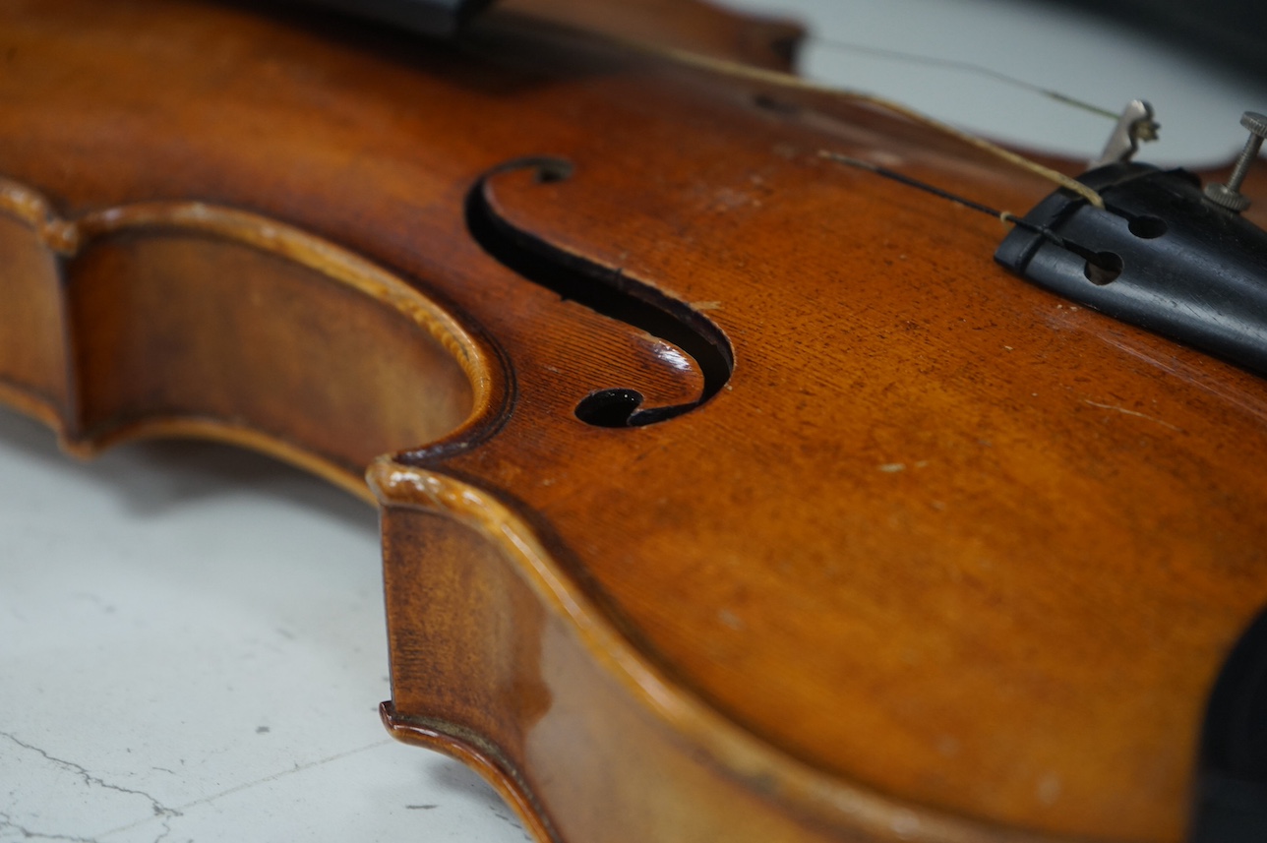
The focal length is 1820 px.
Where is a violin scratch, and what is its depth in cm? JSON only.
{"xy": [1131, 413], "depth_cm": 24.7}
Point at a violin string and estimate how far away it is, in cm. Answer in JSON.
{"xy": [867, 99], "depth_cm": 31.6}
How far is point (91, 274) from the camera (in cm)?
30.7
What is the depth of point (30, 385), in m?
0.325
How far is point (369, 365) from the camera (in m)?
0.299
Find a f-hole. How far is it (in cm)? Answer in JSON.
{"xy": [601, 299], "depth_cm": 29.0}
